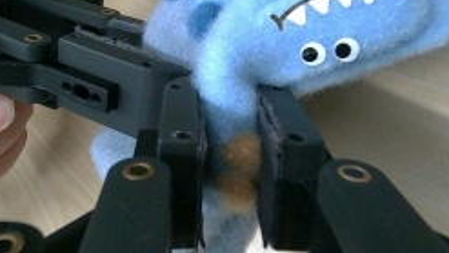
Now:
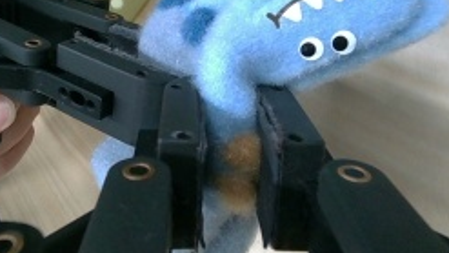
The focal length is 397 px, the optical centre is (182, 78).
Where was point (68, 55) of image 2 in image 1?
moved
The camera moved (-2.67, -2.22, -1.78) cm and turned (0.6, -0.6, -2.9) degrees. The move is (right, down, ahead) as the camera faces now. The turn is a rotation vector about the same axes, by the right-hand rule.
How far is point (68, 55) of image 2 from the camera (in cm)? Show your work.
In image 1: it moved, so can't triangulate
Estimated depth ≈ 10.8 cm
